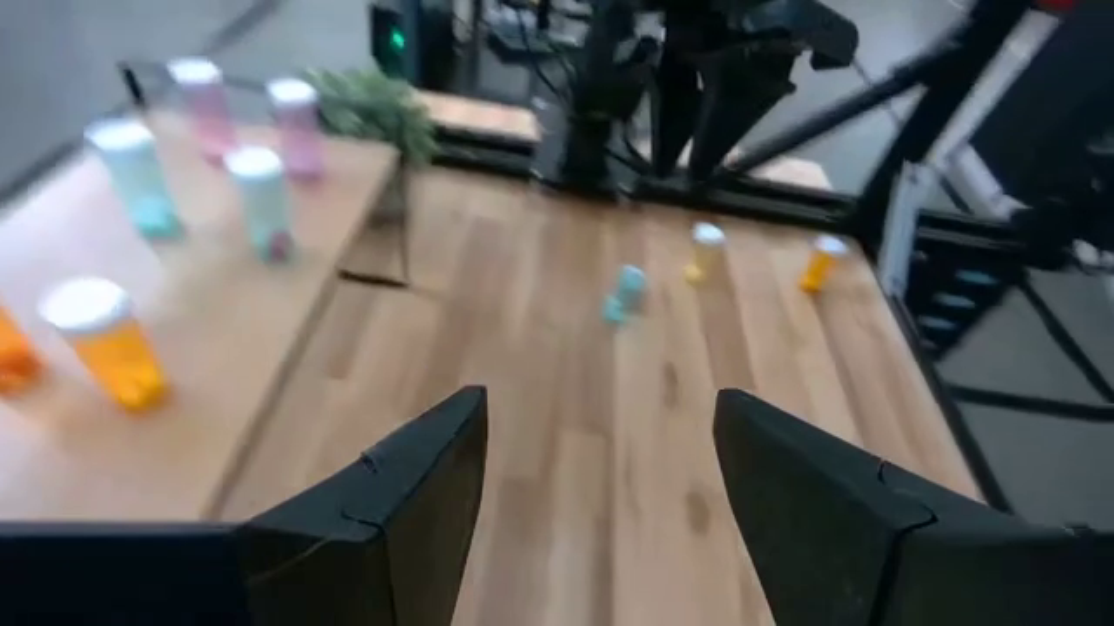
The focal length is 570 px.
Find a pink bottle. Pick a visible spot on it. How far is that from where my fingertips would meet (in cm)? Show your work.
Where the fingertips would meet: at (612, 416), depth ≈ 11.0 cm
Pink bottle: at (291, 93), depth ≈ 35.8 cm
Ahead = object depth - fingertip depth = 35.8 - 11.0 = 24.8 cm
Right of the fingertips ≈ -18.2 cm
Down from the fingertips ≈ -16.3 cm
Distance = √(ahead² + right² + down²) = √(24.8² + (-18.2)² + (-16.3)²) = 34.8 cm
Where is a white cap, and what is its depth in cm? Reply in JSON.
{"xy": [87, 305], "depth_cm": 21.8}
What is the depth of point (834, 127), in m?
0.612
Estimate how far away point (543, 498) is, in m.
0.410
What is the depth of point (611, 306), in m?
0.546
